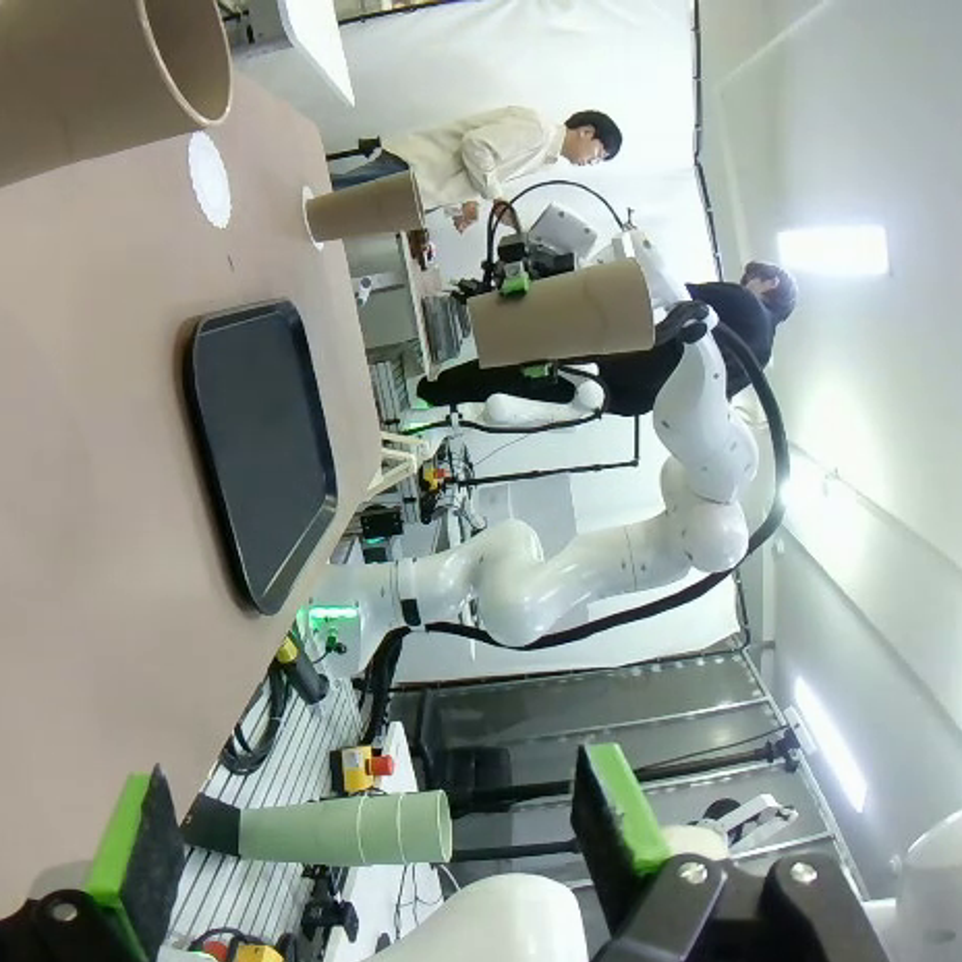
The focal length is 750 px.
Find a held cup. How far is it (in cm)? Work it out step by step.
Pixel: (569, 316)
Endpoints: (555, 276), (568, 360)
Span in pixels = √((568 − 555)² + (360 − 276)²) = 85 px
Actual span ≈ 7.7 cm
Depth = focal length × actual span / span in pixels = 750 × 7.7 / 85 = 67.9 cm
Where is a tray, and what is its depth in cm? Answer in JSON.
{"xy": [258, 444], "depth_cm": 74.2}
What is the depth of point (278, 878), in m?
0.938
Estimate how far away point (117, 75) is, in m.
0.202
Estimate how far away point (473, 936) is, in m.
0.456
